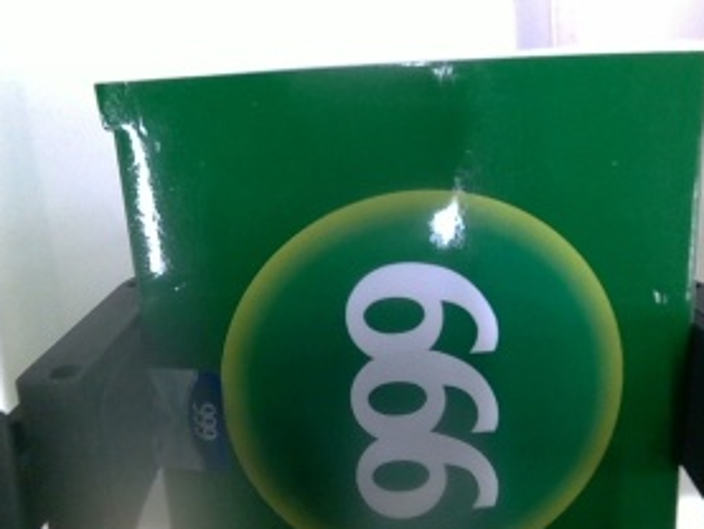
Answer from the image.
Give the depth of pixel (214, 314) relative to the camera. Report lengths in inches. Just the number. 3.0
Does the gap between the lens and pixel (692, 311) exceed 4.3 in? no
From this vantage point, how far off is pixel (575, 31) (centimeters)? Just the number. 21.8
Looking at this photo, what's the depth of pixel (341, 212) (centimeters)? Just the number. 7.2
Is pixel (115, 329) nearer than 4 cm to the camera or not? no
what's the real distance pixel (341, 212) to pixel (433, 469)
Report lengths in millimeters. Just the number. 39
